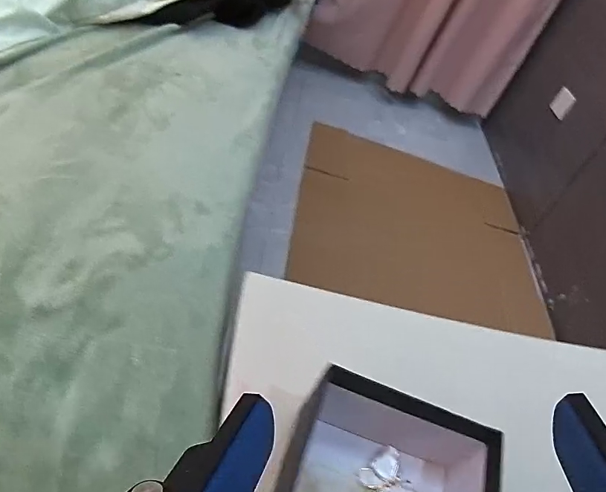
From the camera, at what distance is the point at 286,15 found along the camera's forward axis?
70.5 centimetres

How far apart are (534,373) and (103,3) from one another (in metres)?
0.637

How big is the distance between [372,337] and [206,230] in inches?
5.78

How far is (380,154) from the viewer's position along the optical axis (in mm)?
1339

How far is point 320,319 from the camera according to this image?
31.1cm

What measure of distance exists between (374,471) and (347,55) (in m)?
1.571

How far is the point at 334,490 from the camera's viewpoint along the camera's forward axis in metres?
0.211

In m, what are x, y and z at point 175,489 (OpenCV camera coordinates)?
(-0.027, 0.045, 0.077)

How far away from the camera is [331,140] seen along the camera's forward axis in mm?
1320

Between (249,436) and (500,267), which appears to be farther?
(500,267)

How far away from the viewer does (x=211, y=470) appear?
0.271ft

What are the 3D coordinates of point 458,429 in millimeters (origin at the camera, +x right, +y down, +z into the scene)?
(80, 98, 219)

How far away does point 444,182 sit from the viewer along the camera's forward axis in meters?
1.344

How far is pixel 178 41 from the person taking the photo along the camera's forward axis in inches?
21.32

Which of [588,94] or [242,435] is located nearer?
[242,435]

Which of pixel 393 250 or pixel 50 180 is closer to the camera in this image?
pixel 50 180

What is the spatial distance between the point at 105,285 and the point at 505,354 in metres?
0.302

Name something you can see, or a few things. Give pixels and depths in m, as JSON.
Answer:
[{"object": "tabletop", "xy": [556, 378], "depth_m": 0.328}]
